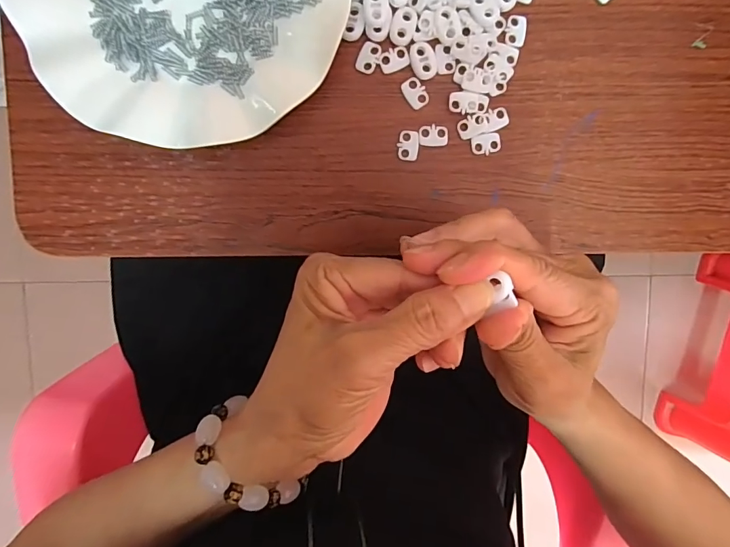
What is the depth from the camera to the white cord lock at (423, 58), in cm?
26.4
